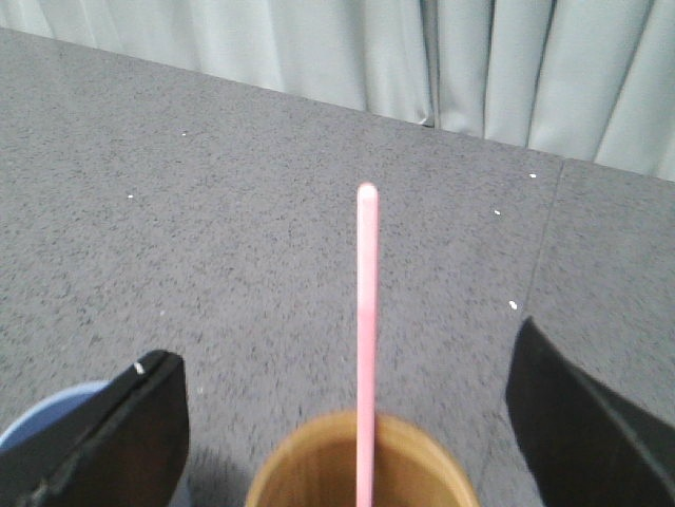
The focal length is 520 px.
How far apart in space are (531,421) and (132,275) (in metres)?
0.399

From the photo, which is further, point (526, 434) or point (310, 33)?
point (310, 33)

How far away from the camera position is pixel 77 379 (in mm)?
368

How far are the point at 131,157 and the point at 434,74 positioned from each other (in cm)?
34.6

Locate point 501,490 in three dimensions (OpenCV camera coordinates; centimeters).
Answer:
(10.0, 14.8, 31.2)

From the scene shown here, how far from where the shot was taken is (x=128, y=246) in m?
0.468

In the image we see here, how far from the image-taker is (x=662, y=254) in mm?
461

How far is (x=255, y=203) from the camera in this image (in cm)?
51.4

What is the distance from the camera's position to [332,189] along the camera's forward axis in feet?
1.741

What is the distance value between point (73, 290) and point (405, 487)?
0.331 metres

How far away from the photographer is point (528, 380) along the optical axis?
103 mm

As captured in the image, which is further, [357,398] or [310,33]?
[310,33]

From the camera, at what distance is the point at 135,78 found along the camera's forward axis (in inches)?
28.06

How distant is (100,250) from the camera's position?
0.464 meters

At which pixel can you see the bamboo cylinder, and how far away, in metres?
(316, 470), 0.213 metres

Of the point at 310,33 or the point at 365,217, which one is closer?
the point at 365,217

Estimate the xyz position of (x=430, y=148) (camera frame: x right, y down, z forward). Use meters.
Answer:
(0.109, -0.105, 0.586)

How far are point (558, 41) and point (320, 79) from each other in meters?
0.276

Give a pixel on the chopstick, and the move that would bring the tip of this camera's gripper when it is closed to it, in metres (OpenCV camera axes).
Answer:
(366, 338), offset (0.009, 0.004, 0.078)
